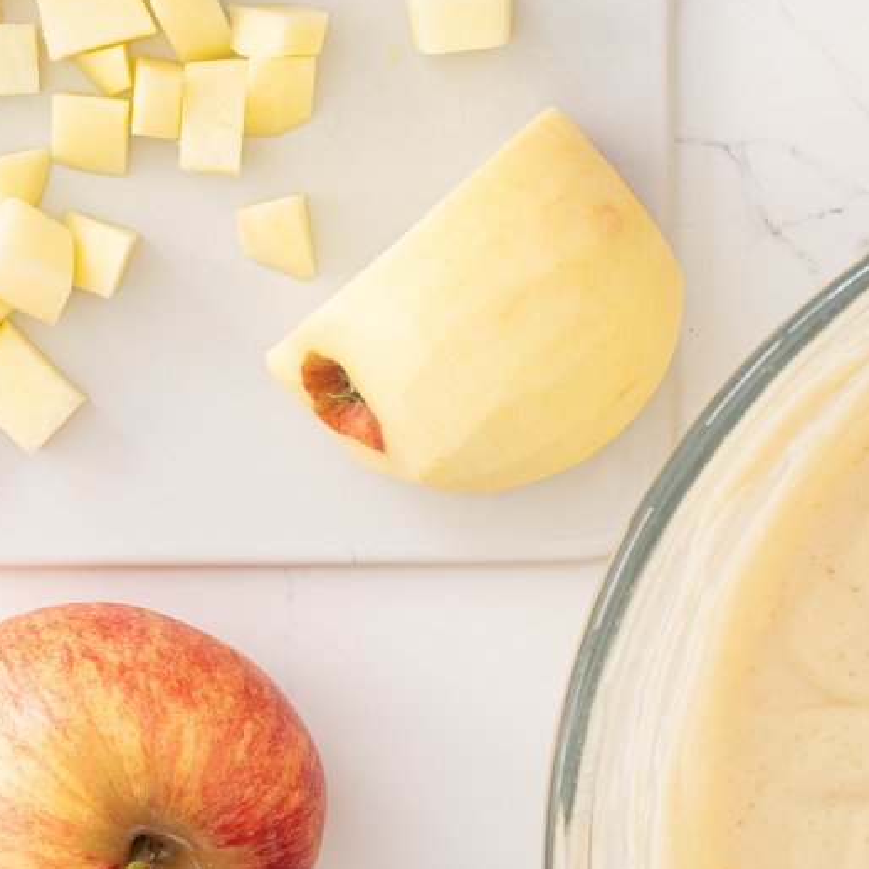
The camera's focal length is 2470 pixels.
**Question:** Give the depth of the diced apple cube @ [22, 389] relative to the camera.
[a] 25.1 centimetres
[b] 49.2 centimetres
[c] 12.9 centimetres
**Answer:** b

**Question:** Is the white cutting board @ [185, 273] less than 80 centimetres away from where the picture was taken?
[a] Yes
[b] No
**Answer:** a

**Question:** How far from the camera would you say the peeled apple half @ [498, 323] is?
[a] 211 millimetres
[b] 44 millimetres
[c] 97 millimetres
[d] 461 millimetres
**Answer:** d

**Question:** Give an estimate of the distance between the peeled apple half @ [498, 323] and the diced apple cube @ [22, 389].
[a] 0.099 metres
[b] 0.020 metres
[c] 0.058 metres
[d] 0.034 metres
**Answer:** a

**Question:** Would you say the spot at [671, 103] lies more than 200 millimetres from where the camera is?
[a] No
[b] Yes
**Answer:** b

